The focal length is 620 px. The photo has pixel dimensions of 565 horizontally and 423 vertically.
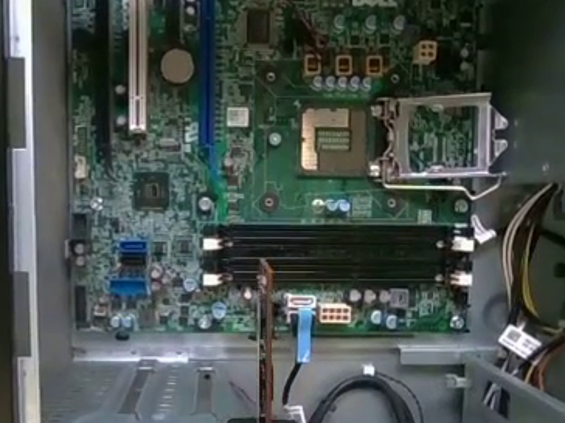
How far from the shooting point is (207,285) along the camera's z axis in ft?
1.21

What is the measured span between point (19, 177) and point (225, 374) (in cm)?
19.8

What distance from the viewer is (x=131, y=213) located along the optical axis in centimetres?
36.6

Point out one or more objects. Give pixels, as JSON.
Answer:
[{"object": "ram", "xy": [264, 343]}]

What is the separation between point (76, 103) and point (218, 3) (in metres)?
0.10

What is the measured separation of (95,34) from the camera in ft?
1.18

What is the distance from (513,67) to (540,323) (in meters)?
0.15

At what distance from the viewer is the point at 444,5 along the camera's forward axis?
0.39m

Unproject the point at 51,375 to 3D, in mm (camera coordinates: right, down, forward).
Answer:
(-125, 89, 317)

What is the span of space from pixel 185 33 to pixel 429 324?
23.0 cm

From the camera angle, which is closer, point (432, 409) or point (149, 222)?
point (149, 222)

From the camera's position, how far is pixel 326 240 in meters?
0.37

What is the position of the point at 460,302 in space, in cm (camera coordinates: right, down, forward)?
(11.0, 5.7, 38.9)

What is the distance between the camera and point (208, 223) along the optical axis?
14.59 inches

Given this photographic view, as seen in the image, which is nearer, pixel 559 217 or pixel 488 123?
pixel 488 123

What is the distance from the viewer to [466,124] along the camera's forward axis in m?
0.39

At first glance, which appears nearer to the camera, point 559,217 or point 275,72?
point 275,72

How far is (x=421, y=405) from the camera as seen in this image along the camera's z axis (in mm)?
399
